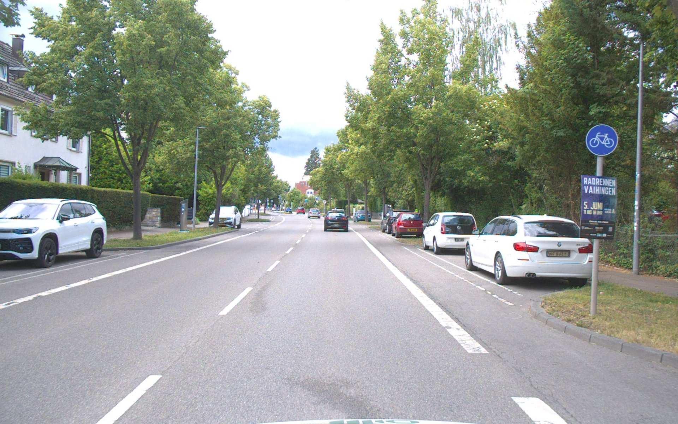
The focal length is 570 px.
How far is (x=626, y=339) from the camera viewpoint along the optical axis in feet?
21.2

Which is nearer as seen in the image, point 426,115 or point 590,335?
point 590,335

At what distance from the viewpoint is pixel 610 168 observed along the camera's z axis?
18.6m

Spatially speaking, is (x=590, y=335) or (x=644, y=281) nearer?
(x=590, y=335)

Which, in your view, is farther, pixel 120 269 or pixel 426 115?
pixel 426 115

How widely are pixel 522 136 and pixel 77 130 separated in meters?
15.2

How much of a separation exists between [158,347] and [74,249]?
417 inches

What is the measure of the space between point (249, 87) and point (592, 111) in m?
26.5

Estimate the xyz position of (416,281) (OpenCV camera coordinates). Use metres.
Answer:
(1.57, 1.53, 12.51)

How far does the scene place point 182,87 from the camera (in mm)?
22640

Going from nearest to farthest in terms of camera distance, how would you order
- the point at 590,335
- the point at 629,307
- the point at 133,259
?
the point at 590,335 < the point at 629,307 < the point at 133,259

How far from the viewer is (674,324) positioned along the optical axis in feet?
23.3

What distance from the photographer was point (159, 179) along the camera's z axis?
52036 millimetres

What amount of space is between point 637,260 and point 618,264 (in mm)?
1471

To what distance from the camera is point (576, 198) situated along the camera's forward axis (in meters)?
18.3

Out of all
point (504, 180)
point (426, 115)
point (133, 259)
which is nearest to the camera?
point (133, 259)

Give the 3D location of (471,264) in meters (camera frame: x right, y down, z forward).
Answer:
(3.36, 1.43, 15.16)

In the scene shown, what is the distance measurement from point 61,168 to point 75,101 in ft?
49.4

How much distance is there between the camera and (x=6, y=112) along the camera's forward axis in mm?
33085

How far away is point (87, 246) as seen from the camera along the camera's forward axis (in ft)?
53.4

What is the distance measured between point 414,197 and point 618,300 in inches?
1966

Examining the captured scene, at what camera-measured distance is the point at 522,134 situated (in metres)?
19.1

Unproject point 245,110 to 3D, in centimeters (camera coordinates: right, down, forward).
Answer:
(-641, -608, 3693)
